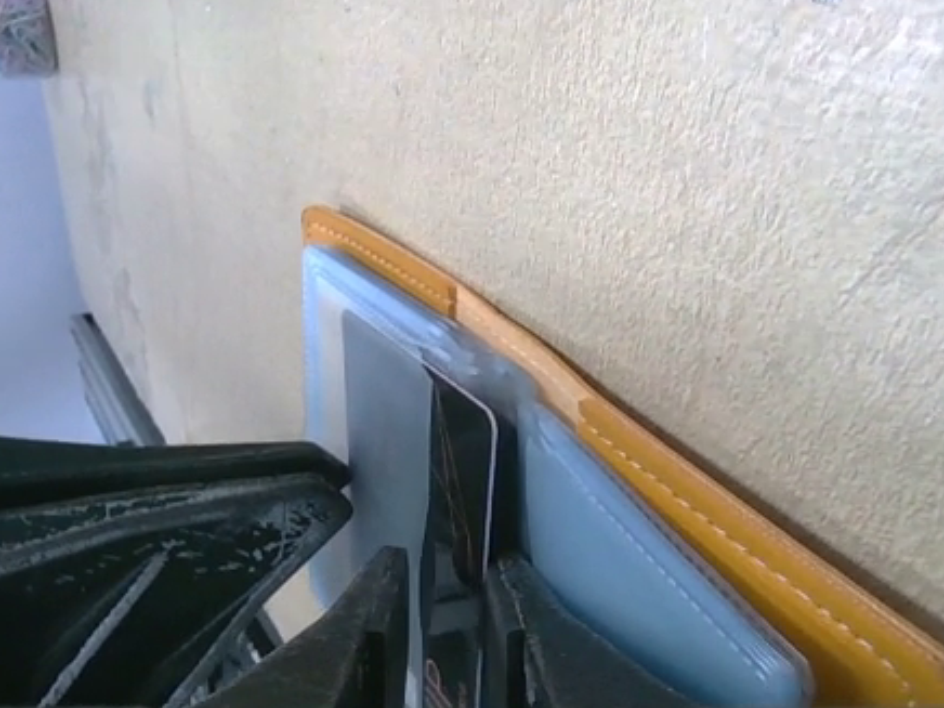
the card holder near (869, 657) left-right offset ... 4.3 centimetres right.
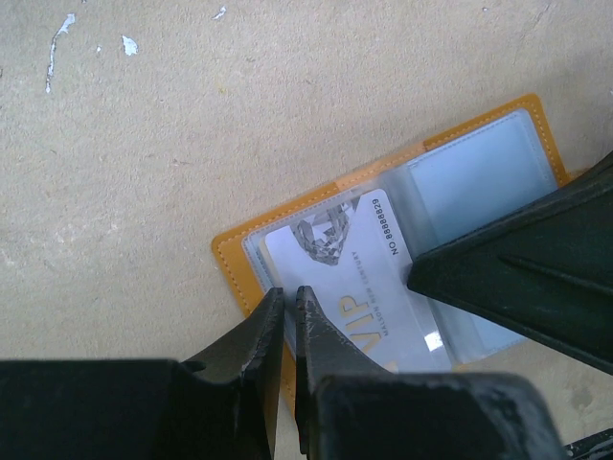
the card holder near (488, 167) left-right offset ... 8.8 centimetres right.
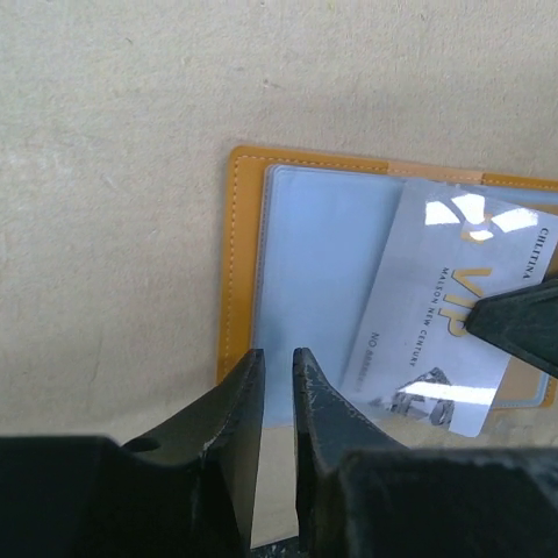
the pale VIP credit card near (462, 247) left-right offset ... 6.9 centimetres right.
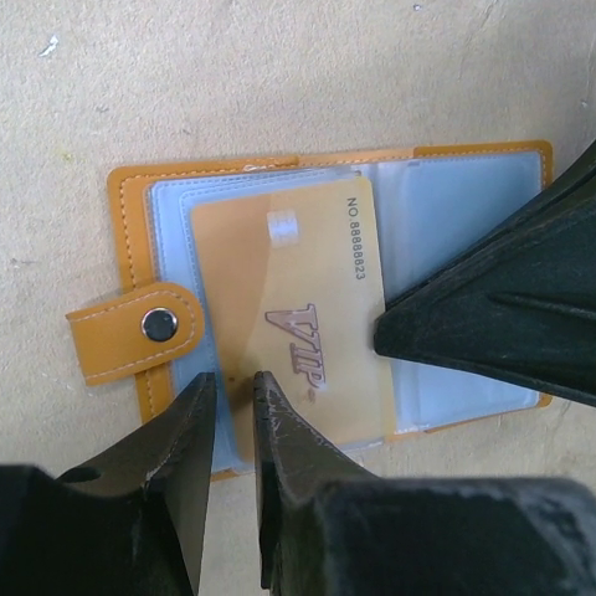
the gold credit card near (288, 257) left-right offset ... 1.7 centimetres right.
